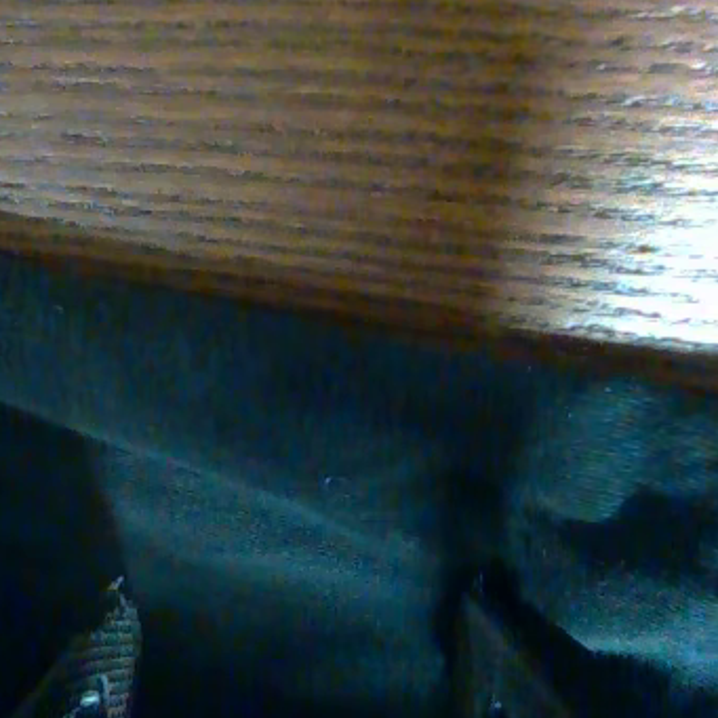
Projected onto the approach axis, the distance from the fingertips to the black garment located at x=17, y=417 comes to 1 centimeter.
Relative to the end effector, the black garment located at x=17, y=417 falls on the left.
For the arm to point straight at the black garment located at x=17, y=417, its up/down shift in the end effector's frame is 1.0 inches up.
